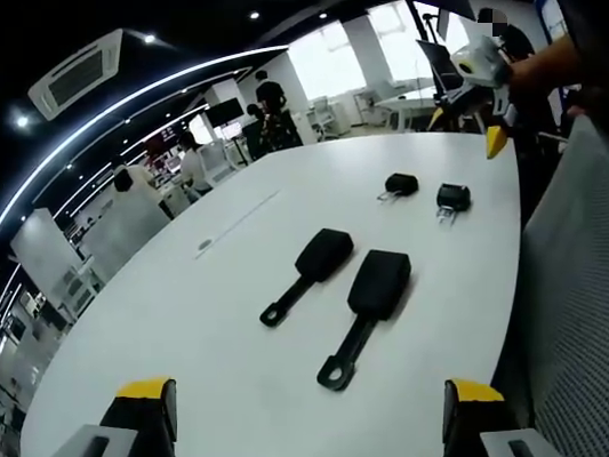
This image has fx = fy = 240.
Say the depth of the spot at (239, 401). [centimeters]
around 19.4 centimeters
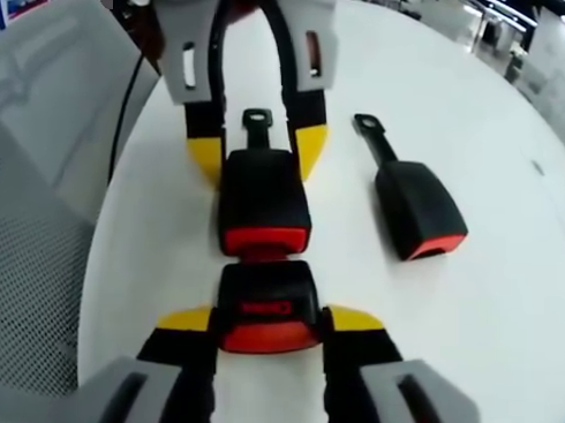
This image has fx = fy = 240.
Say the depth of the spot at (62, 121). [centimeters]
around 13.6 centimeters
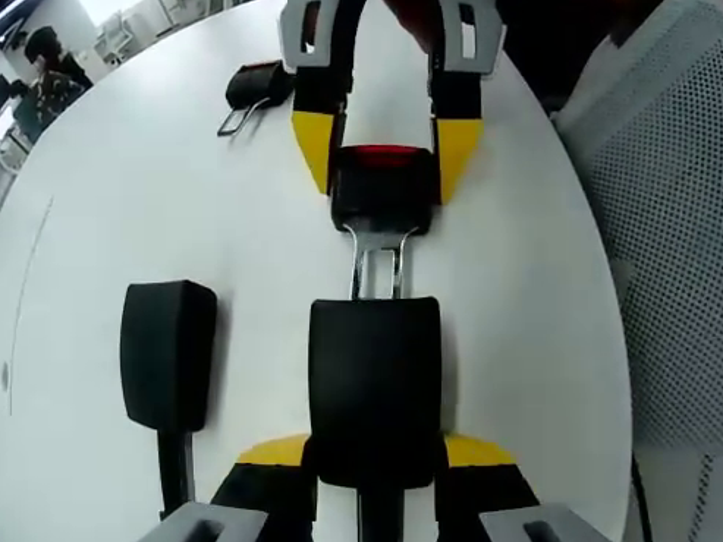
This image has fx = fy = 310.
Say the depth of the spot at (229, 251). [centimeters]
around 16.5 centimeters
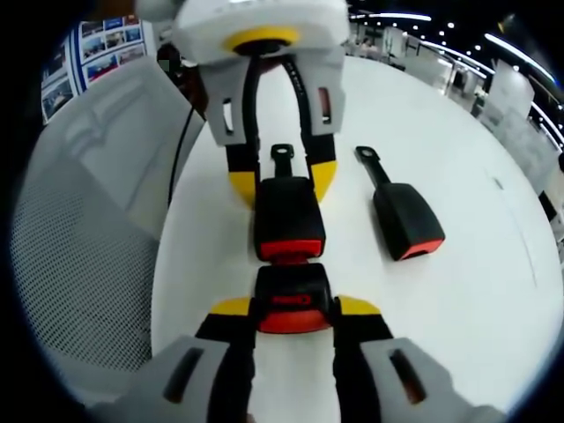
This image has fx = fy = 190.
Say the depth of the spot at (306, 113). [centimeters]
around 11.4 centimeters
